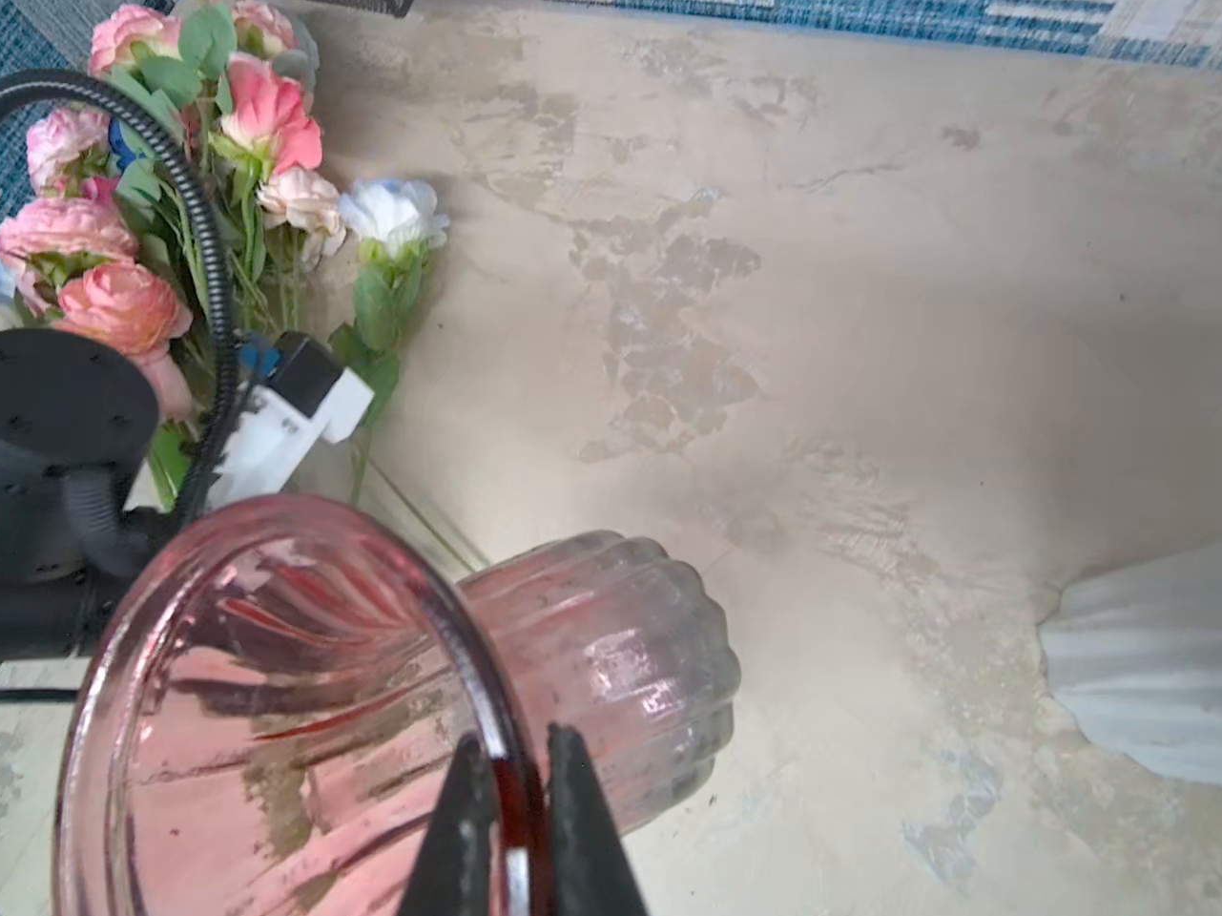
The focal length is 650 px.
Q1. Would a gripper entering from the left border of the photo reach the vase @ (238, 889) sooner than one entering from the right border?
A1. yes

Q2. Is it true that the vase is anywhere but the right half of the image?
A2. yes

